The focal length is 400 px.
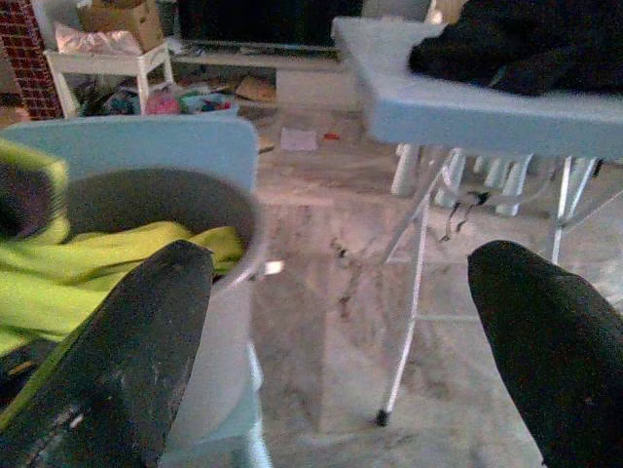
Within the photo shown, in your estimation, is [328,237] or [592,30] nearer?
[592,30]

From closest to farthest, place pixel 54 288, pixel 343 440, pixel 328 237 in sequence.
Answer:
pixel 54 288 → pixel 343 440 → pixel 328 237

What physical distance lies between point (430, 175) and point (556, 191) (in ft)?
1.256

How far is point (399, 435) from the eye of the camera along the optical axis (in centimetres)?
88.6

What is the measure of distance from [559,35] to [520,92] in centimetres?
10.2

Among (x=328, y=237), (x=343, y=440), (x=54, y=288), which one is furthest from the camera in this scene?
(x=328, y=237)

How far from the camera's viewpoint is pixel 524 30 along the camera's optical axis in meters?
0.480

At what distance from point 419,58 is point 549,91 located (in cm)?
15.6

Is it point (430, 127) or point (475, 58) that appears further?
point (475, 58)

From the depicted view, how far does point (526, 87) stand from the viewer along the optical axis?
1.403ft

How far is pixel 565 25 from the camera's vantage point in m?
0.461

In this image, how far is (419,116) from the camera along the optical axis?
0.385 meters

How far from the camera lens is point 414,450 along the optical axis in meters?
0.861

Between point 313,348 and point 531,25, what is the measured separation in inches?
33.90

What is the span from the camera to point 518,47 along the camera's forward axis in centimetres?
46.3

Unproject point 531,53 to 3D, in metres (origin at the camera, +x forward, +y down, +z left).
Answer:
(0.460, -0.209, -0.256)

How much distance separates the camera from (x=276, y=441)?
2.821ft

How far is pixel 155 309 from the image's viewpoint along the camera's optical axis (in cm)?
6.8

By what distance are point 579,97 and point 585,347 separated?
48.6 cm

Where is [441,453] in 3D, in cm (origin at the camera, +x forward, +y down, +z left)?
(85.8, 49.4, -27.8)

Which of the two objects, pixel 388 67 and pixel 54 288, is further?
pixel 388 67

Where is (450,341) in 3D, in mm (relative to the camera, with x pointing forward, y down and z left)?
(1108, 317, -384)

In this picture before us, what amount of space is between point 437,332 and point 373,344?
199mm
